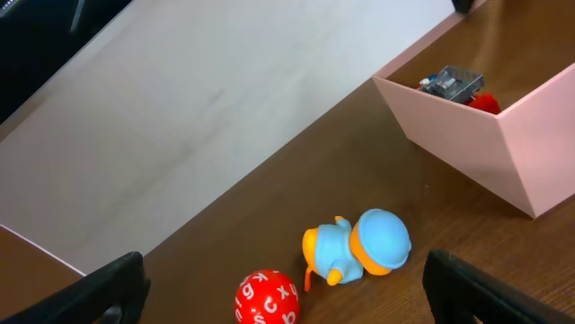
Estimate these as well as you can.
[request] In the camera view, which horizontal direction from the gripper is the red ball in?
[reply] left
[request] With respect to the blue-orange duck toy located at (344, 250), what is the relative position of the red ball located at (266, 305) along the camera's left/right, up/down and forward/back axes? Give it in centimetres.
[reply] 7.3 cm left, 4.5 cm down, 1.5 cm back
